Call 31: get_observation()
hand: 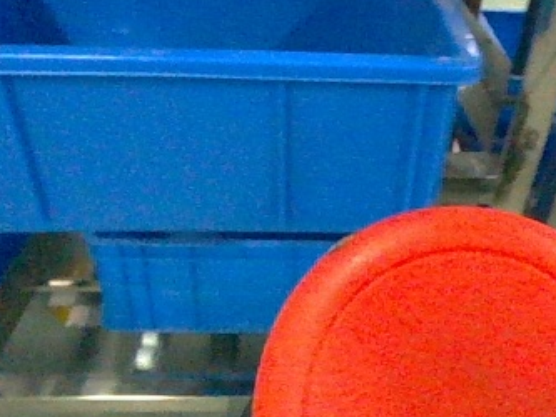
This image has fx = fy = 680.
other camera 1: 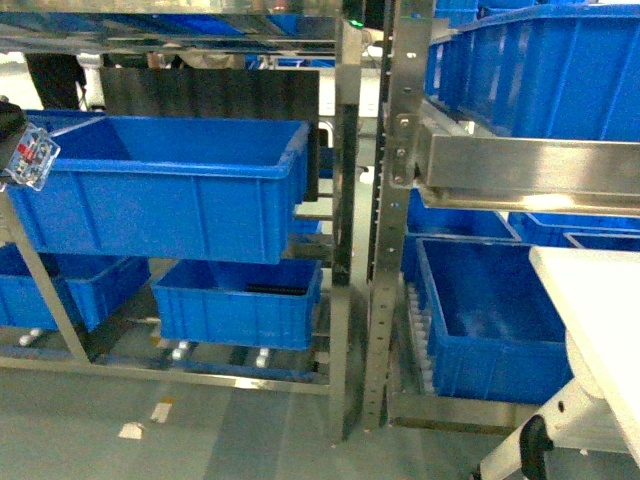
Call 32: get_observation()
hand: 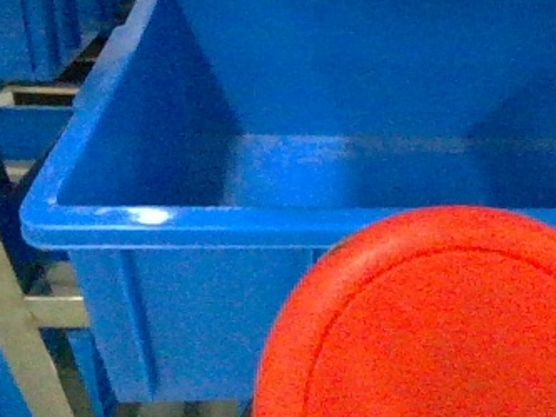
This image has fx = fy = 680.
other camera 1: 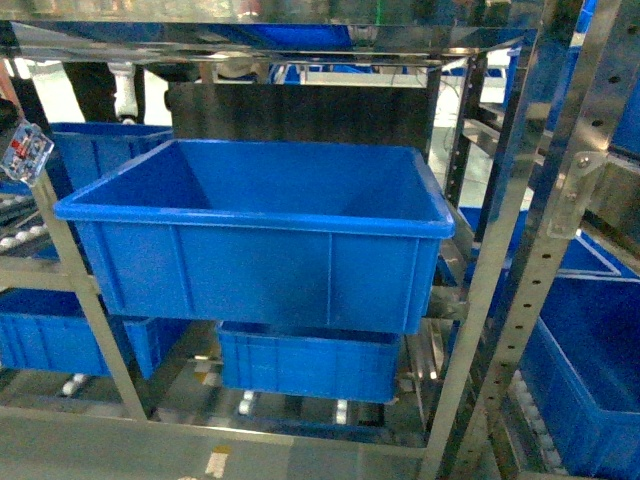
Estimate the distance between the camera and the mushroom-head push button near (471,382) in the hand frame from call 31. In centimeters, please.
7
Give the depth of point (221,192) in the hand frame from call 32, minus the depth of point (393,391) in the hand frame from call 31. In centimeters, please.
57
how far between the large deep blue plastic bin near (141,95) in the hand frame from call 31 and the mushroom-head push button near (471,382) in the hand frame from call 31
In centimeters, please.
41
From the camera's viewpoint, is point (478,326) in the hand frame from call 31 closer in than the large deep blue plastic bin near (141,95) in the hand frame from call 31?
yes
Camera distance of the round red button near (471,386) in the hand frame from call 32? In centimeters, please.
7
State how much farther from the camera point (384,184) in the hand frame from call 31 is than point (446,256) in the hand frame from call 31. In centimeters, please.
43
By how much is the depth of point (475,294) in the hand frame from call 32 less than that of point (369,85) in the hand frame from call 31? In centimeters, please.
37
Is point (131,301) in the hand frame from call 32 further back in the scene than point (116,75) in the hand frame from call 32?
no
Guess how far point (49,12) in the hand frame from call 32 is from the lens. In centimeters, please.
86
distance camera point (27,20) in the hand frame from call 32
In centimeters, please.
85
